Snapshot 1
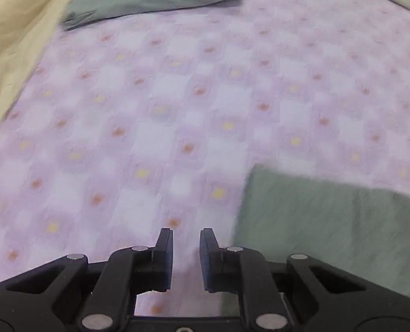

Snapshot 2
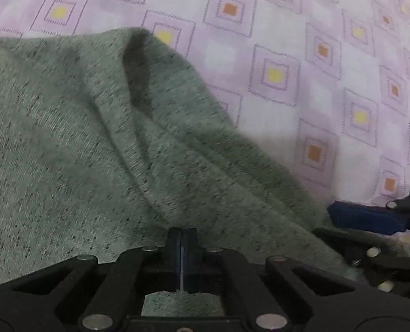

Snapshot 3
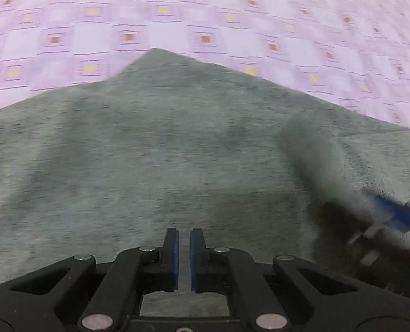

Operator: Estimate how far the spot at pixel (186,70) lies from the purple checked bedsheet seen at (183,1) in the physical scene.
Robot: about 13.9 centimetres
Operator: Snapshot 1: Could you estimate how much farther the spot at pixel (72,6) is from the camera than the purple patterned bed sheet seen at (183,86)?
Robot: about 7.0 centimetres
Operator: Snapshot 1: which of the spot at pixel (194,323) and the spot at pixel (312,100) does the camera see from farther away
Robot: the spot at pixel (312,100)
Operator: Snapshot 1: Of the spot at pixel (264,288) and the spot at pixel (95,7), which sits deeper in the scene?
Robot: the spot at pixel (95,7)
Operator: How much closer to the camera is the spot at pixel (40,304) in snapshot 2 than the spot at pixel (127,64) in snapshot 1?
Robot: 32.4 centimetres
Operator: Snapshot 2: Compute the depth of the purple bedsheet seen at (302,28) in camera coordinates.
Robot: about 19.5 centimetres
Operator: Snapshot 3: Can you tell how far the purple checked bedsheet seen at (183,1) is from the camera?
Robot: about 33.8 centimetres
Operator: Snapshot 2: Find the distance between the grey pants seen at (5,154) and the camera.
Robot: about 13.6 centimetres
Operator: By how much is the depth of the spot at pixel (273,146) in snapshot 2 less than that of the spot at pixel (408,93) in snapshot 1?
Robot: 23.6 centimetres
